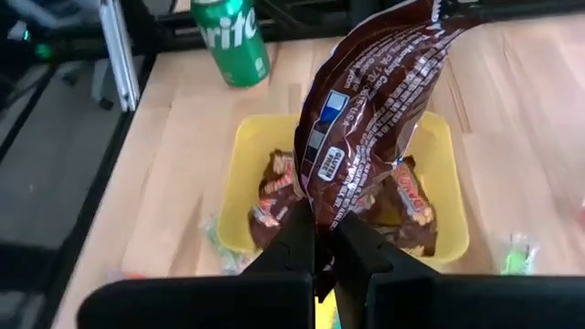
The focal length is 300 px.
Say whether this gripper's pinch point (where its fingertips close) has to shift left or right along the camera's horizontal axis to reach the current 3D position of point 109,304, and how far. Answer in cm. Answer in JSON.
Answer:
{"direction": "left", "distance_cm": 3.3}

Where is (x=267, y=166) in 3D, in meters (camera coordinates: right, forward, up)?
(-0.032, 0.306, -0.003)

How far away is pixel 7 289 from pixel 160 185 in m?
0.18

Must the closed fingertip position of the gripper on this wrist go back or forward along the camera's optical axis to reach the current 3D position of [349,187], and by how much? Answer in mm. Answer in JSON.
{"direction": "back", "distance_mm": 26}

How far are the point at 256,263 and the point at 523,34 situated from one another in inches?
18.05

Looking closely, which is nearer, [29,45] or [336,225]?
[336,225]

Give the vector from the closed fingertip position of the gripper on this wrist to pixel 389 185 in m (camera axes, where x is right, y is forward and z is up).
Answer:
(0.069, 0.147, 0.000)

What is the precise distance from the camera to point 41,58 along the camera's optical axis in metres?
0.48

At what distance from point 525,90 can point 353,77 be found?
13.55 inches

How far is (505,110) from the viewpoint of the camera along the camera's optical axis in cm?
31.9

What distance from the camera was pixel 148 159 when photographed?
1.181 feet

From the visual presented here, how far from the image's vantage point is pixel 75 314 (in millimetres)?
283

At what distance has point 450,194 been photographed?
0.23 metres

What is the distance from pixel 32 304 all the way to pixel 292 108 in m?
0.34

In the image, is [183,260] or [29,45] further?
[29,45]

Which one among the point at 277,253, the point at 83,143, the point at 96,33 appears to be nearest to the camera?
the point at 277,253

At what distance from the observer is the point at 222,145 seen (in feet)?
1.16

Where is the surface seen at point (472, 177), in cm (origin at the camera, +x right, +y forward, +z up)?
(17.1, 28.9, -1.3)

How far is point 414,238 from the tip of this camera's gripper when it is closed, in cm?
15.0

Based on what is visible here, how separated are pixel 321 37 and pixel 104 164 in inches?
13.00

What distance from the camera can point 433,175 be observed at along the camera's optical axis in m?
0.25

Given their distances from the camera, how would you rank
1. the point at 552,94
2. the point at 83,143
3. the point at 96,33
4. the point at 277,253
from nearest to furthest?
the point at 277,253 < the point at 552,94 < the point at 83,143 < the point at 96,33

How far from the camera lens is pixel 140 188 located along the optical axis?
13.44 inches

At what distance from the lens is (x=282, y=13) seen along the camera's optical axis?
0.39 meters

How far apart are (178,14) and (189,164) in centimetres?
26.8

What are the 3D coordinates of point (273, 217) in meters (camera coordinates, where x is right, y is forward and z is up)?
(-0.022, 0.264, -0.048)
